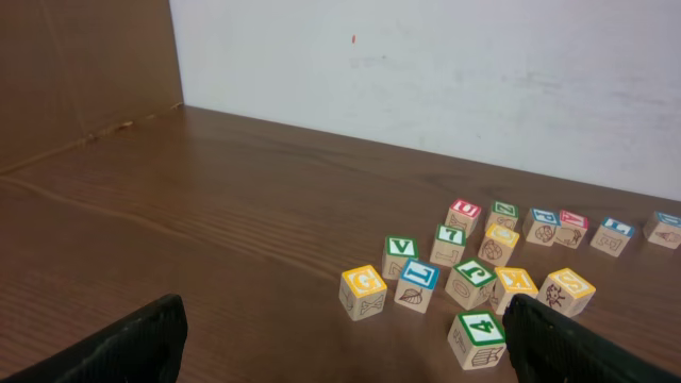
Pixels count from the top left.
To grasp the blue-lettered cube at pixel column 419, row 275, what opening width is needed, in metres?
0.030 metres
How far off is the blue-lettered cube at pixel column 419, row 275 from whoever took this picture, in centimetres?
30.4 centimetres
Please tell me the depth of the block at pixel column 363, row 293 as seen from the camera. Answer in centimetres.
28.2 centimetres
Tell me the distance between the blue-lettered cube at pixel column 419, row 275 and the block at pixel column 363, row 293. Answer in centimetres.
5.7 centimetres
